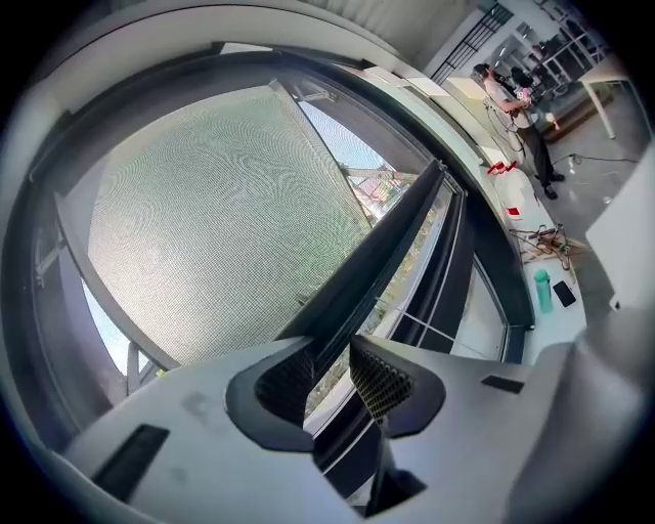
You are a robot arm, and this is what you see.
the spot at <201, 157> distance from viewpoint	29.9 cm
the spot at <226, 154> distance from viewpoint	34.0 cm
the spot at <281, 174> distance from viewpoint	44.3 cm
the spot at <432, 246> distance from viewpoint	22.1 cm
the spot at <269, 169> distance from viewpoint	41.9 cm
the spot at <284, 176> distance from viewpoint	44.7 cm
